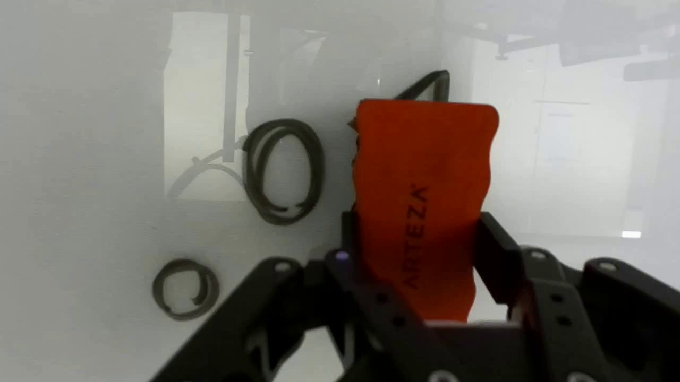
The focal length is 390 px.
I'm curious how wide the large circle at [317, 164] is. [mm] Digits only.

41

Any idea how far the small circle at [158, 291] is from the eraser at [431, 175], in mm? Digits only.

148

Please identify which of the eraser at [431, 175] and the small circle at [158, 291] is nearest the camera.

eraser

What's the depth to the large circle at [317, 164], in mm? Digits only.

192

